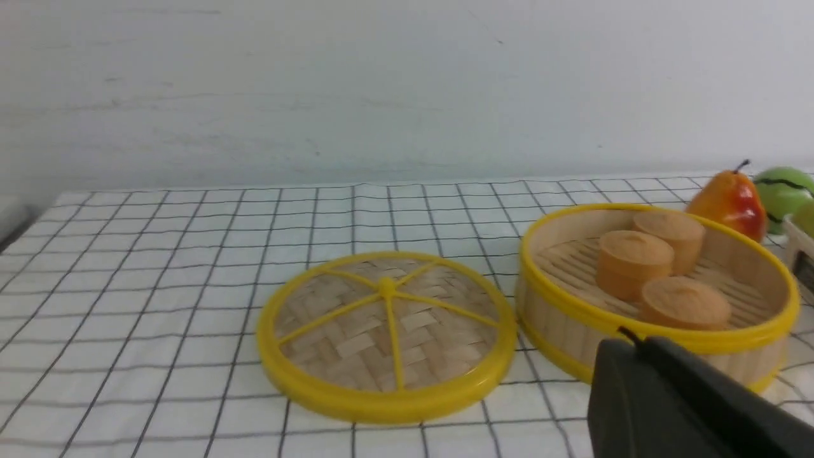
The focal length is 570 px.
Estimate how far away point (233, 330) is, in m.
0.510
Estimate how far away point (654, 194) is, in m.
0.775
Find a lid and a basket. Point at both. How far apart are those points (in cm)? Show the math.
Lid: at (385, 329), depth ~ 46.3 cm
Basket: at (569, 313), depth ~ 44.2 cm
Offset in the image plane ~ 14.3 cm
Depth offset = 46.3 - 44.2 = 2.1 cm
Straight-line distance = sqrt(offset in the image plane**2 + depth offset**2) = sqrt(14.3**2 + 2.1**2) = 14.5 cm
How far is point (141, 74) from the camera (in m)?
0.699
